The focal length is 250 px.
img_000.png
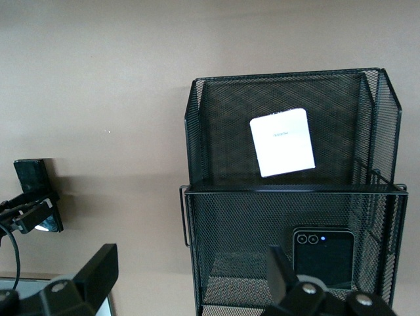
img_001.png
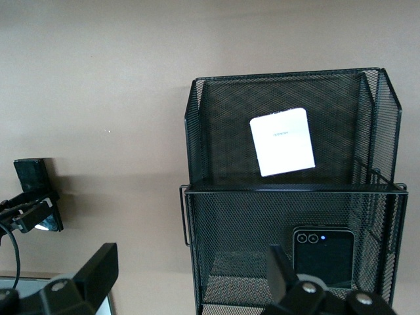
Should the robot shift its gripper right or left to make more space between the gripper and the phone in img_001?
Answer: left
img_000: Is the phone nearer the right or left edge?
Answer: right
